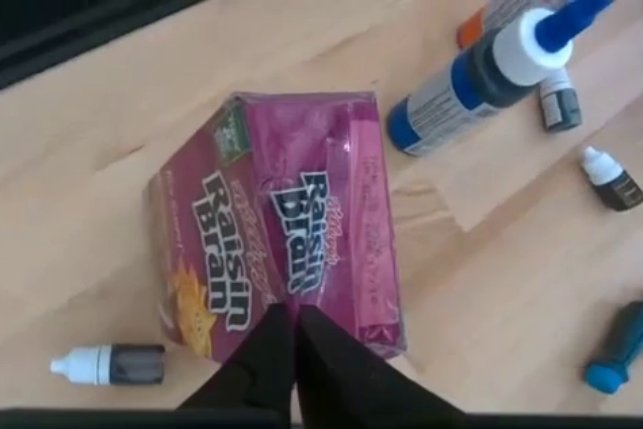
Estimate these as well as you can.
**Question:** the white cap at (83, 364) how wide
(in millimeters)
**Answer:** 15 millimeters

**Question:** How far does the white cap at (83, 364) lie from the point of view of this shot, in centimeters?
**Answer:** 19.0 centimeters

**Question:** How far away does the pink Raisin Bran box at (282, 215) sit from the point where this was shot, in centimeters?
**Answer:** 10.9 centimeters

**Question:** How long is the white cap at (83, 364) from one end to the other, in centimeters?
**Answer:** 2.6 centimeters

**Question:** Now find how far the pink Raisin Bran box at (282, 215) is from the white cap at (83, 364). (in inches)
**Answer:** 5.1 inches

